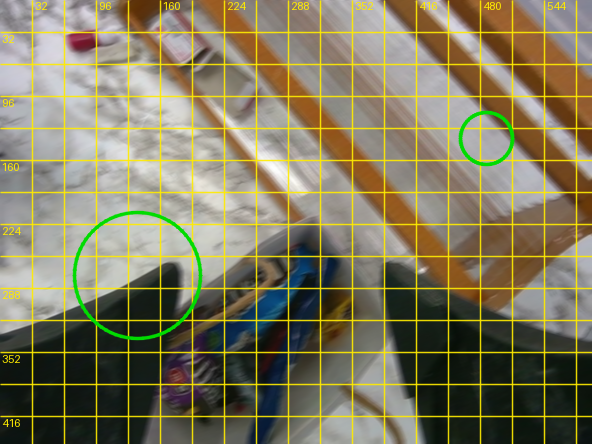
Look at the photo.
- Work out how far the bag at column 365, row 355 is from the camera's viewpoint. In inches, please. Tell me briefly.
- It's roughly 9.0 inches from the lens.
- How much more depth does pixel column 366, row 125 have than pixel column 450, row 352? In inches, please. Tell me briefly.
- Roughly 14.3 inches farther from the camera.
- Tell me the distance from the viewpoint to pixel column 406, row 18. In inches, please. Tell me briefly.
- Close to 11.6 inches.
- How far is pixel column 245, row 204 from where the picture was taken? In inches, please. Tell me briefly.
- 16.9 inches from the camera.
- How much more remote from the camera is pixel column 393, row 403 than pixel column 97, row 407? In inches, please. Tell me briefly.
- 12.4 inches.
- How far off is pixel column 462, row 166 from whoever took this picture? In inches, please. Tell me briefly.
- Roughly 17.7 inches.
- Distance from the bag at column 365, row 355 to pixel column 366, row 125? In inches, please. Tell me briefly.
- That's roughly 12.0 inches.
